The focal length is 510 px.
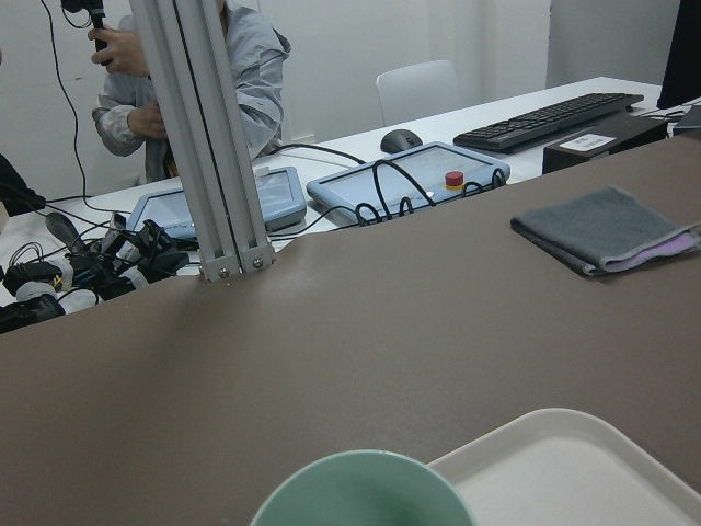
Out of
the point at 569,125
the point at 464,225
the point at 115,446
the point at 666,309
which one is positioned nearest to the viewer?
the point at 115,446

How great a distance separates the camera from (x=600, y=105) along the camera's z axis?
110.0cm

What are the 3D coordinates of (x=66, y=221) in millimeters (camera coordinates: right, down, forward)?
(-442, -68, 790)

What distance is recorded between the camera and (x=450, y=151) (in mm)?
960

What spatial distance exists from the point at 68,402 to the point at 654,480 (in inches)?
14.57

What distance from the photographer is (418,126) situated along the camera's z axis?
1232mm

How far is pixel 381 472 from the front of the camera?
0.228m

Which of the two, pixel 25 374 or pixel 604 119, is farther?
pixel 604 119

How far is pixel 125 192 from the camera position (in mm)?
1071

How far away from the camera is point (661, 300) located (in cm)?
38.6

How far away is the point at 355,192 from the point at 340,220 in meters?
0.070

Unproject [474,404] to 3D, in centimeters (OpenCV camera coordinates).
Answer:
(7.7, 8.7, 31.8)

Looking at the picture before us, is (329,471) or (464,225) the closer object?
(329,471)

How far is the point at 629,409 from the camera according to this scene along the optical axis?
0.988 feet

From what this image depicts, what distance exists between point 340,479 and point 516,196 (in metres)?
0.434

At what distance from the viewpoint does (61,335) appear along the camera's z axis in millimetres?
439

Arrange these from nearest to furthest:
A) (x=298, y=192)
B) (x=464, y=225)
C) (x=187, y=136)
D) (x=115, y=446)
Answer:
(x=115, y=446) → (x=187, y=136) → (x=464, y=225) → (x=298, y=192)

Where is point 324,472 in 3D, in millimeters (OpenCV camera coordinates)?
(-12, 93, 230)

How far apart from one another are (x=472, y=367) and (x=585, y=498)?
11.0 centimetres

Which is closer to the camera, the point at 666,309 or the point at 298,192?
the point at 666,309

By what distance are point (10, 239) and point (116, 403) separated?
2.475 feet

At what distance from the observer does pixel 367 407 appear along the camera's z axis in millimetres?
327

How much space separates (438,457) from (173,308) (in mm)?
277
